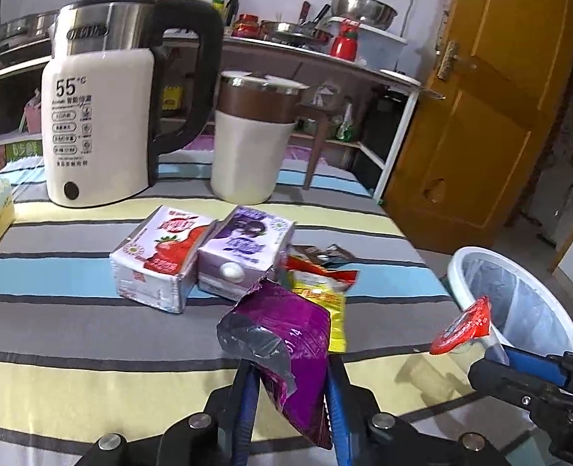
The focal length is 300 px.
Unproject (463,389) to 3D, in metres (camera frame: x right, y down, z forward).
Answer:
(0.133, 0.110, 0.174)

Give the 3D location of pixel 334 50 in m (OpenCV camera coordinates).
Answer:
(0.147, -0.602, 0.847)

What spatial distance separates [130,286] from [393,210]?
1.262 meters

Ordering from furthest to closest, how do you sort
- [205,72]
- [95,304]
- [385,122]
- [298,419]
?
[385,122], [205,72], [95,304], [298,419]

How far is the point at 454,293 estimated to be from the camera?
28.6 cm

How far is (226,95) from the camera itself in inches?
10.64

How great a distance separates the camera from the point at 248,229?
22.1 cm

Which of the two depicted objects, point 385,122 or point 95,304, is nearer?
point 95,304

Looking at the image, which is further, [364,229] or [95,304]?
[364,229]

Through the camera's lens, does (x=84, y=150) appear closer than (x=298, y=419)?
No

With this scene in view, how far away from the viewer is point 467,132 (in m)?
1.102

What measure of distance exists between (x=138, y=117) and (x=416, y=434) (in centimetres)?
32.6

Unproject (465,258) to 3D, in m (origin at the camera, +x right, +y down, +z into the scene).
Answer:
(0.239, 0.025, 0.354)

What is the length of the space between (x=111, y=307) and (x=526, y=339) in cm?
52.9

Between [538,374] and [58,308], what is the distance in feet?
1.031

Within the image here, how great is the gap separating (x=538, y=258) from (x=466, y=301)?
2.699 m

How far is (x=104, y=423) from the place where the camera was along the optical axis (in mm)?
111

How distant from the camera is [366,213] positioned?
382mm

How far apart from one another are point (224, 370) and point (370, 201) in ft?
1.084

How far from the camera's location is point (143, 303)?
0.183 metres

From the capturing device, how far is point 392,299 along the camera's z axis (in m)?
0.246

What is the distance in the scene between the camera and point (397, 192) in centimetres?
125.0

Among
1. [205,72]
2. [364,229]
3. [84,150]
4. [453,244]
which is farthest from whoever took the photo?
[453,244]
